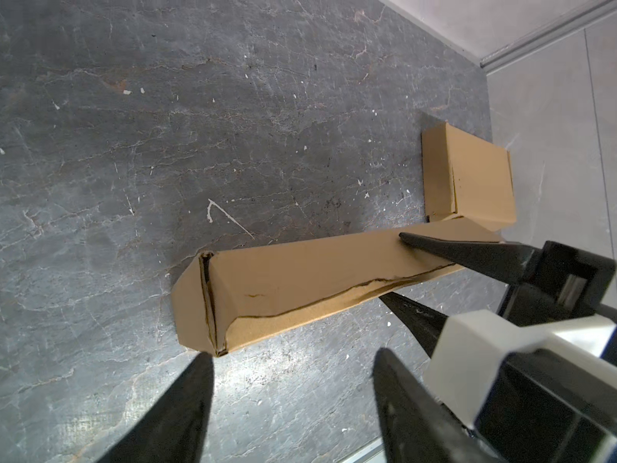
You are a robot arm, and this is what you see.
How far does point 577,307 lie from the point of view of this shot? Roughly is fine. About 13 centimeters from the camera.
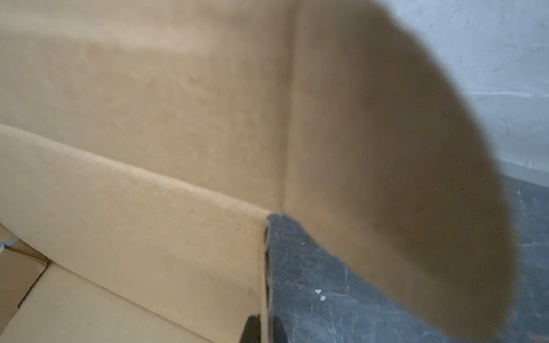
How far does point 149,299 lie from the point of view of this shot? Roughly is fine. About 21 centimeters from the camera.
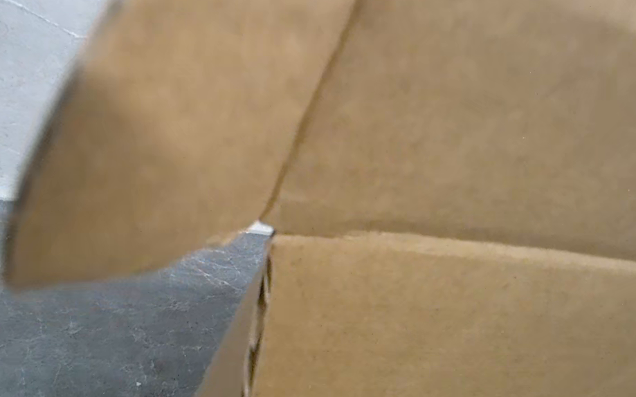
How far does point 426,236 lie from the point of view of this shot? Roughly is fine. About 9 centimeters from the camera.
